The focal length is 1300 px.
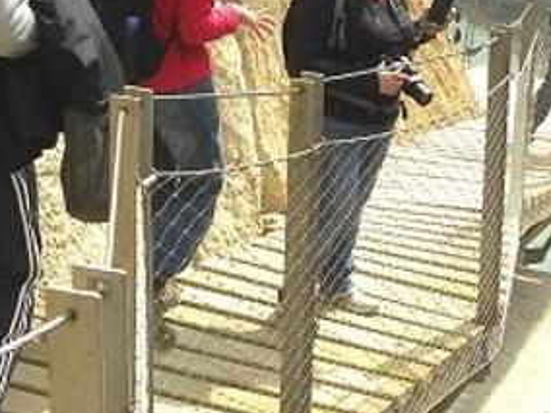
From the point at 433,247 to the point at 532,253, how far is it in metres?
2.58

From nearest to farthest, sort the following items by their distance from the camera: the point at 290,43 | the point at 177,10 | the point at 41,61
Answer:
the point at 41,61 → the point at 177,10 → the point at 290,43

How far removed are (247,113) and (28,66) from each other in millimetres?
4234

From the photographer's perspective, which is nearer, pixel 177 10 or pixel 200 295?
pixel 177 10

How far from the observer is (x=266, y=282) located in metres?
5.92

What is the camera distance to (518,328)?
7.92m

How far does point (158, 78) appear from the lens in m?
4.34

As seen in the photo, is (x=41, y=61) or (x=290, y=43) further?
(x=290, y=43)

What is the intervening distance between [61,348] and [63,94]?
46.3 inches

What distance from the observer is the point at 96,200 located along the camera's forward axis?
11.8 ft

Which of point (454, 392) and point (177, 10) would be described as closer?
point (177, 10)

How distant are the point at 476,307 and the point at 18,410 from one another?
218cm

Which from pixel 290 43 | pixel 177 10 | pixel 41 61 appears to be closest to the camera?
pixel 41 61

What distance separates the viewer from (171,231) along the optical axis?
4691 millimetres

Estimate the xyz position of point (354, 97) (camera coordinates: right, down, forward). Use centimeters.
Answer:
(29, -41, 498)

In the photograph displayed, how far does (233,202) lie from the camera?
6688 millimetres

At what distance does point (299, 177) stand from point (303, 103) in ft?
0.71

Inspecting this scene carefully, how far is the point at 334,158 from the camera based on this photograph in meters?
4.74

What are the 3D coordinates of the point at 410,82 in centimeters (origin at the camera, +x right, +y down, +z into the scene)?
(50, -47, 497)

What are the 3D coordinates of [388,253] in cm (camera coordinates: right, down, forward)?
(57, 24, 663)

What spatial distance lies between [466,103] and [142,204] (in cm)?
983

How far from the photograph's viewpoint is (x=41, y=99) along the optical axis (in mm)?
3353

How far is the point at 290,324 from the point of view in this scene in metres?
3.87
